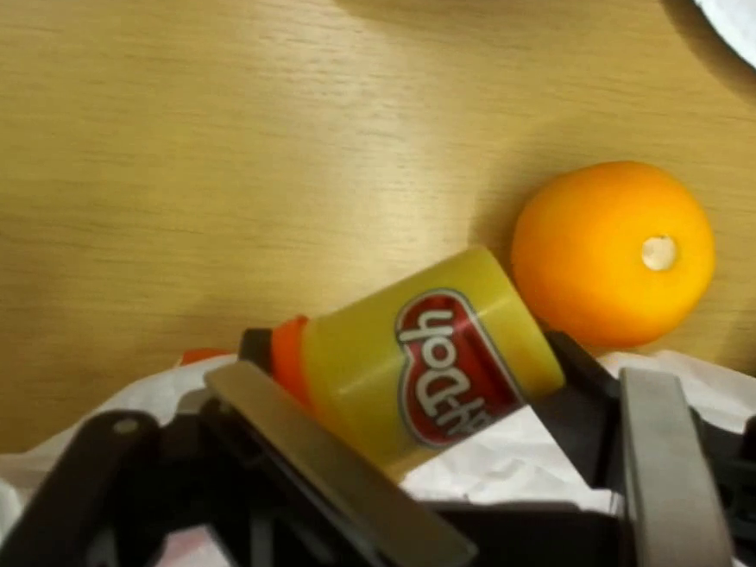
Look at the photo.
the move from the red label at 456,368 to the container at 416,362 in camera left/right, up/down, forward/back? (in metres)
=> Left by 0.008 m, up by 0.001 m, forward by 0.002 m
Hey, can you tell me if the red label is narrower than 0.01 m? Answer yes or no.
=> No
